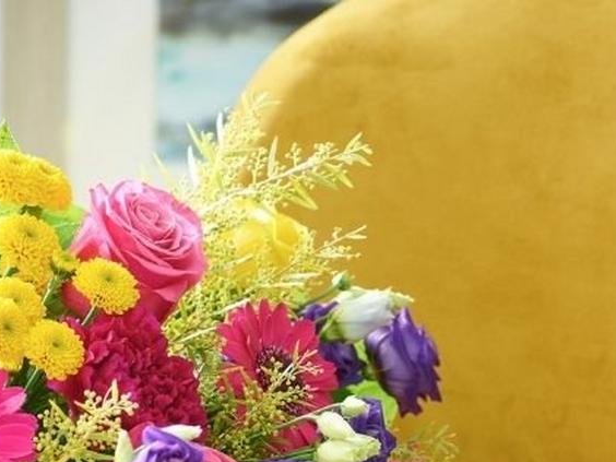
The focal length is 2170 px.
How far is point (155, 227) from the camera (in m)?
1.06
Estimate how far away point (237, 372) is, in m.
1.12
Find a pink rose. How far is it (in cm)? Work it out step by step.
Location: (141, 243)
Opposite edges: (92, 210), (199, 280)
Apparent size = √((199 - 92)² + (280 - 210)²) = 128 px
Actual size ≈ 6.2 cm
Distance from the camera = focal length · actual size / apparent size = 2170 · 6.2 / 128 = 105.1 cm
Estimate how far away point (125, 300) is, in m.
1.03
